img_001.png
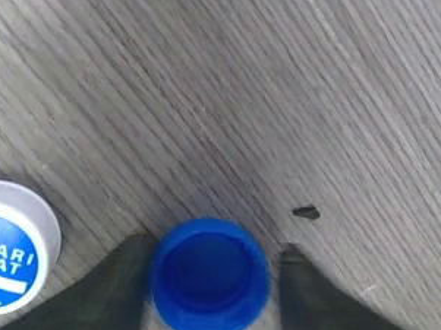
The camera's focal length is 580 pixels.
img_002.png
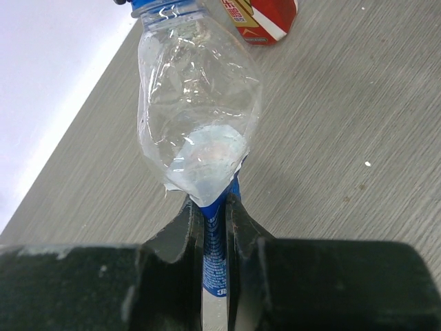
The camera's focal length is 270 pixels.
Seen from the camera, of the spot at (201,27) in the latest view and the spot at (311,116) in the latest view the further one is the spot at (311,116) in the latest view.
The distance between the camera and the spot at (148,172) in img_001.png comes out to 14.6 cm.
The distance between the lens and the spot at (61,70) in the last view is 53.3 cm.
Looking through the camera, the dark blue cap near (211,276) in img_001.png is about 14.4 cm away.
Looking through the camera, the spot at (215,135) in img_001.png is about 14.6 cm away.
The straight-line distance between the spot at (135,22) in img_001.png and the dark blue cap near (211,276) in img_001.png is 6.5 cm.
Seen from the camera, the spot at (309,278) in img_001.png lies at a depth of 11.3 cm.
